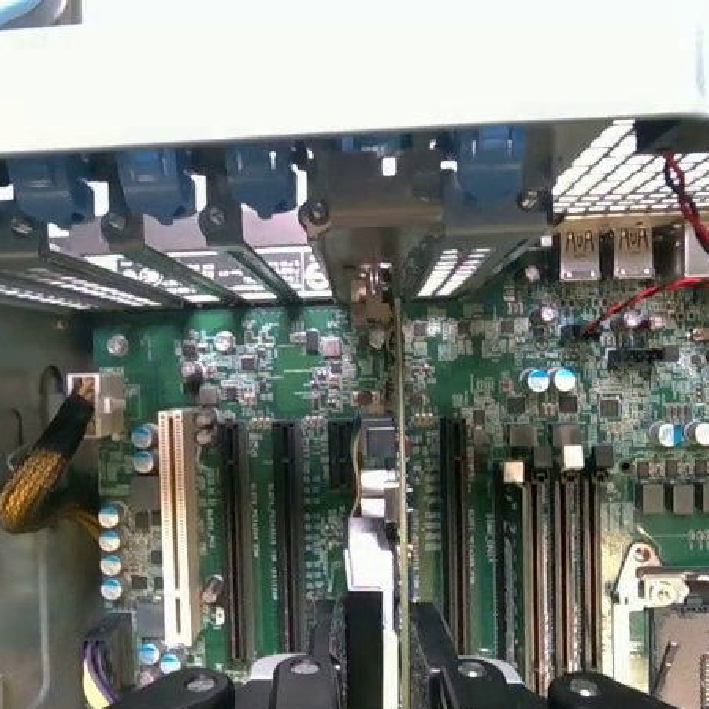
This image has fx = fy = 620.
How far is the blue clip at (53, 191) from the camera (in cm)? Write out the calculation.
True size ≈ 1.3 cm
Edge pixels: (15, 194), (90, 190)
Apparent size = √((90 - 15)² + (194 - 190)²) = 75 px
Depth = focal length × true size / apparent size = 620 × 1.3 / 75 = 10.7 cm
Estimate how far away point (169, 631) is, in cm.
22.6
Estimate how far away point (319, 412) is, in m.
0.233
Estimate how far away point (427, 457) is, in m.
0.230
